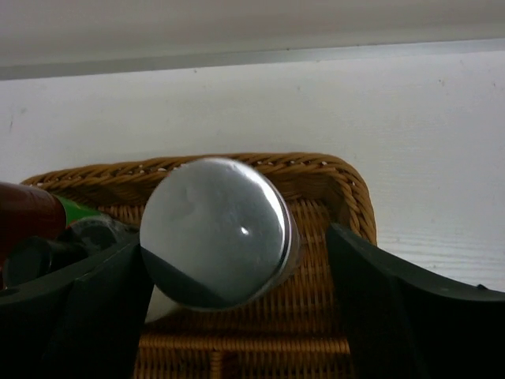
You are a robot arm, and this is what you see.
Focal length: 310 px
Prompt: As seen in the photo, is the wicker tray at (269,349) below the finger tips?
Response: Yes.

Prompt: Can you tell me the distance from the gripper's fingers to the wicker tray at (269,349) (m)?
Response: I'd put it at 0.087 meters.

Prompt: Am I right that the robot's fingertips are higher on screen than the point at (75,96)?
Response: No.

